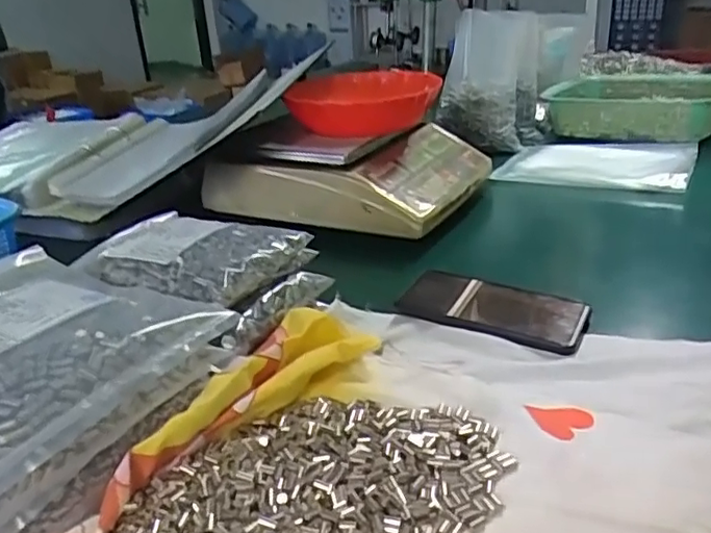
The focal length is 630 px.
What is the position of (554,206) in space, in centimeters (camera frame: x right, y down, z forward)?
(26.9, -8.1, 85.7)

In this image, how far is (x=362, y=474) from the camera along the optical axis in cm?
39.7

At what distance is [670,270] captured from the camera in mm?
647

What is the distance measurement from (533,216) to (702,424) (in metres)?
0.449

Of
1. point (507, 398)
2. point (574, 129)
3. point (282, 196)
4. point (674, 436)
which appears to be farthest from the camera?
point (574, 129)

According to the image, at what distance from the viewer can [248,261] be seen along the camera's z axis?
511mm

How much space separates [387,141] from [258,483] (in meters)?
0.524

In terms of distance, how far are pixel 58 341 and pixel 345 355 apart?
0.682 ft

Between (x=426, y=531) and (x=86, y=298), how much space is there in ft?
0.876

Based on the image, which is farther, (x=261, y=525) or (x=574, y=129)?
(x=574, y=129)

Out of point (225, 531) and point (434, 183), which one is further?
point (434, 183)

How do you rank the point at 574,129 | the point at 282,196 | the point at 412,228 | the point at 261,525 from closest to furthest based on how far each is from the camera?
1. the point at 261,525
2. the point at 412,228
3. the point at 282,196
4. the point at 574,129

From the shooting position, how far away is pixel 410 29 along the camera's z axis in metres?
1.731

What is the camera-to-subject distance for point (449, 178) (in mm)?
814

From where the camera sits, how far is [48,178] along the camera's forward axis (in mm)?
833

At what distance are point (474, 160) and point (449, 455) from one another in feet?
1.834

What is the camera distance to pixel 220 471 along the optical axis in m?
0.399

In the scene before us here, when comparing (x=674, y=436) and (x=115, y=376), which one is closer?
(x=115, y=376)

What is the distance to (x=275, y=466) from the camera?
15.75 inches

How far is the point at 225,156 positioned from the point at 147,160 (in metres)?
0.270

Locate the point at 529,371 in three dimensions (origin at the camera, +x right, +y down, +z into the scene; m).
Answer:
(0.138, 0.083, 0.502)

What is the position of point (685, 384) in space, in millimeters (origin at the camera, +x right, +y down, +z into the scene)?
(245, 88, 471)

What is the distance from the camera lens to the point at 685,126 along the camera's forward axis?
3.172 ft
